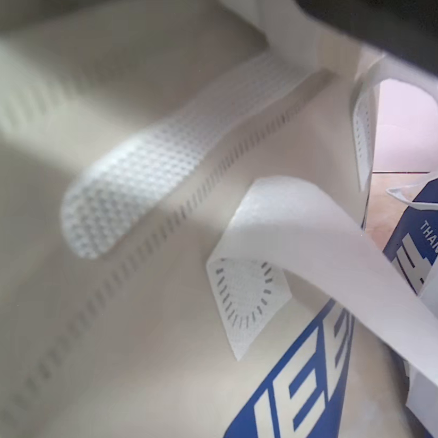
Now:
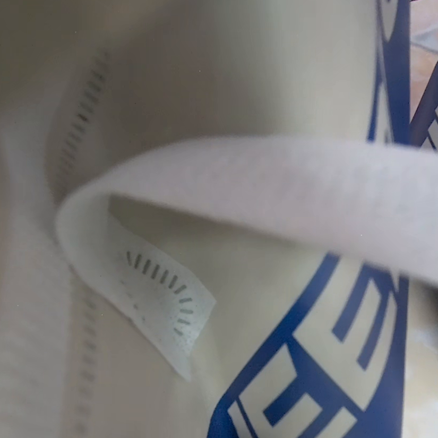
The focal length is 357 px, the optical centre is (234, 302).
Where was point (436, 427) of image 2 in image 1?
out of view
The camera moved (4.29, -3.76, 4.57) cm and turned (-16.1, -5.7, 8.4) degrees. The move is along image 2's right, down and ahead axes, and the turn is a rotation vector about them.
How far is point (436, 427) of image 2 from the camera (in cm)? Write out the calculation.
Match in image 1: out of view, so can't triangulate
Depth by eye ≈ 21.8 cm
